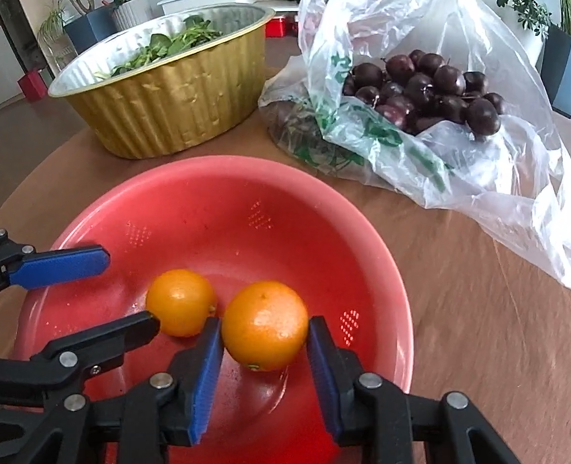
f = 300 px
Give me the range from the camera to the red colander bowl located at (214,185). Report lengths in cm. A rough figure will do. Reply in plain English. Answer: It's roughly 16 cm from the lens.
What's the distance to the surface at (131,365) from the camera position in cm? A rough figure will do. Reply in plain English. Answer: Maybe 15 cm.
I'm trying to tell which is farther from the camera, the surface at (103,366) or the surface at (431,354). Reply in plain English. Answer: Probably the surface at (431,354).
